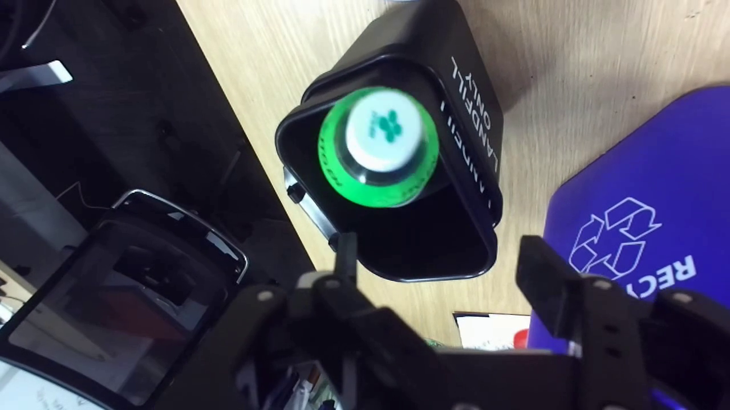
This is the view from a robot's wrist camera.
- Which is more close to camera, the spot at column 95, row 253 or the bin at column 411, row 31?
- the bin at column 411, row 31
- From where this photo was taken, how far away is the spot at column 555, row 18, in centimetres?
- Roughly 39.5 centimetres from the viewpoint.
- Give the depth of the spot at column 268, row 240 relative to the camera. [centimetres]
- About 217.5 centimetres from the camera.
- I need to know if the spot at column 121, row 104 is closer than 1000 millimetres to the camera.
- No
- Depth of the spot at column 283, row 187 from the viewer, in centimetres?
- That's 69.8 centimetres.
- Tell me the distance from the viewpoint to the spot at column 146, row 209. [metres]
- Approximately 1.641 metres.
